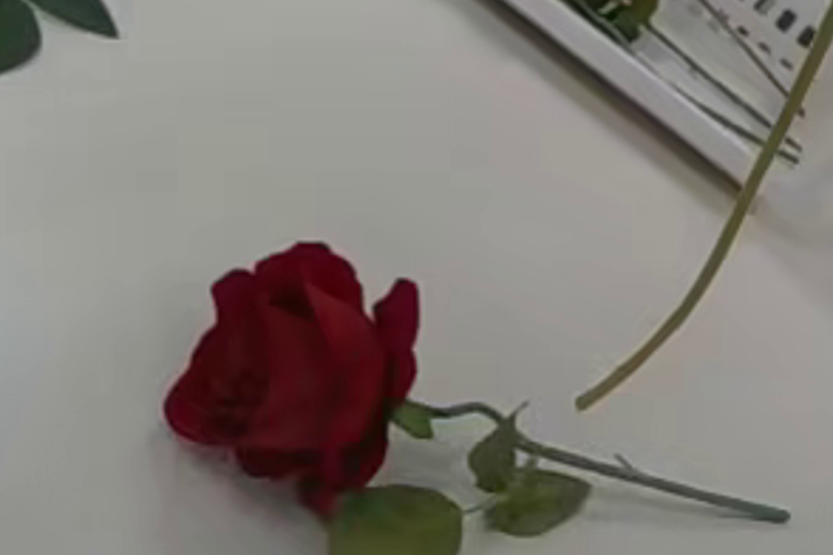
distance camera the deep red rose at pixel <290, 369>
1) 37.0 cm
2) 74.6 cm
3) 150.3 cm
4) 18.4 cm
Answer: 1
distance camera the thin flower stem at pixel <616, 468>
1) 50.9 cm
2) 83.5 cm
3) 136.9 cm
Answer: 1
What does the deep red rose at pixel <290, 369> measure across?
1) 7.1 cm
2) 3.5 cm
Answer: 1
